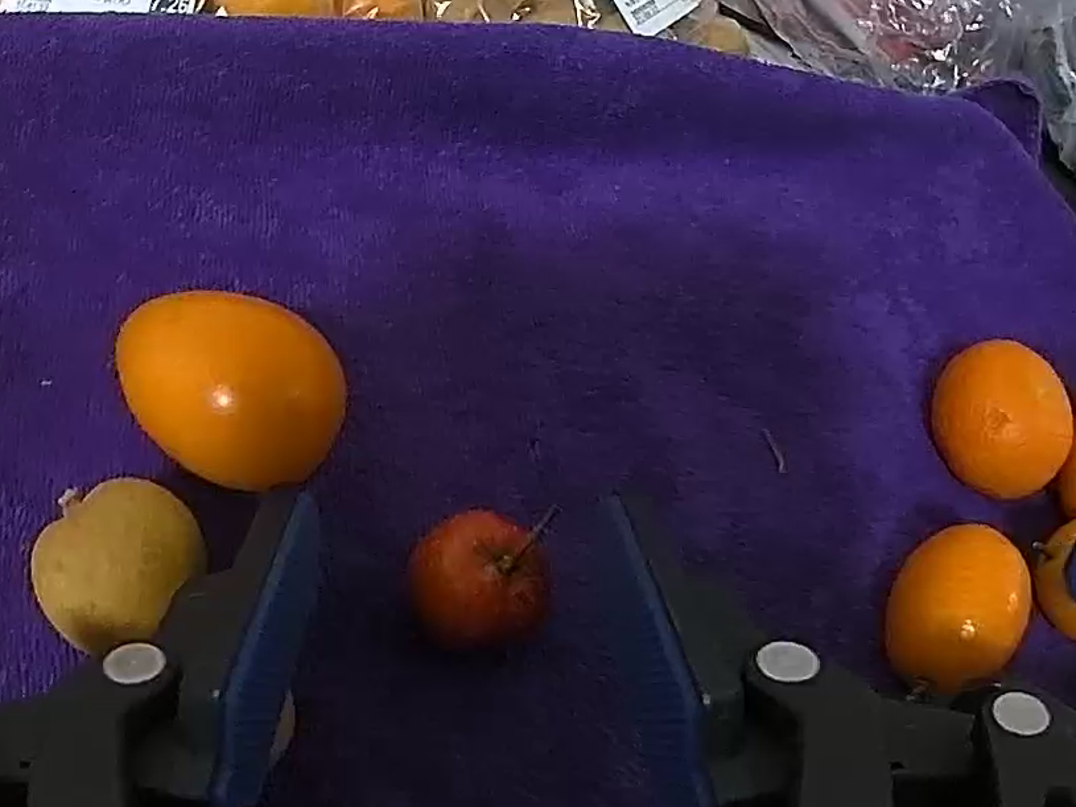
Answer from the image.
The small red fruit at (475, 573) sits 12.1 cm from the camera.
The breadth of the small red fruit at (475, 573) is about 2.2 cm.
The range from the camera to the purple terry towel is 18.9 cm.
